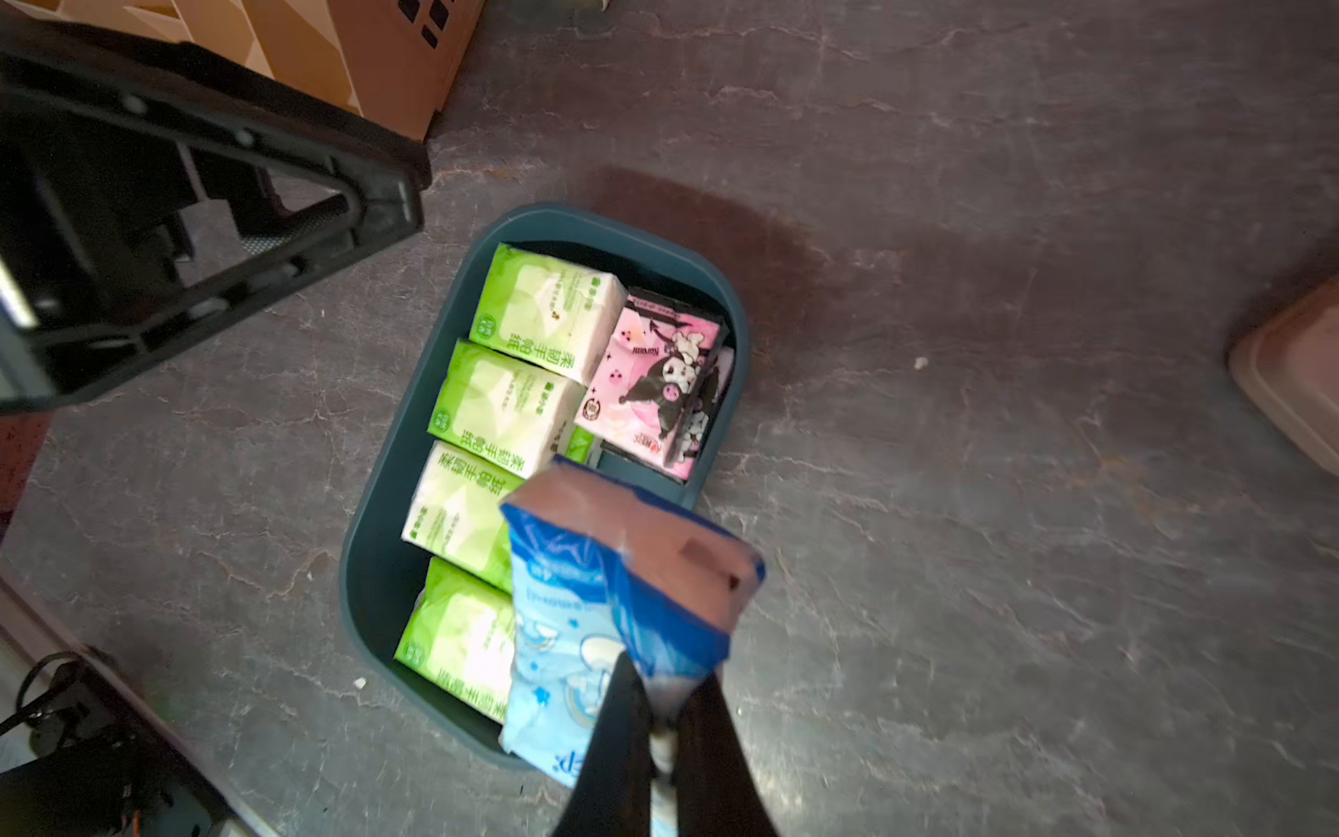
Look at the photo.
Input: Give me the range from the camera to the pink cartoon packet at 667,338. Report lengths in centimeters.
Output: 22.3 centimeters
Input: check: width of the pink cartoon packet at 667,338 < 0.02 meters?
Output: no
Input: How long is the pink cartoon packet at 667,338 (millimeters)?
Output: 72 millimeters
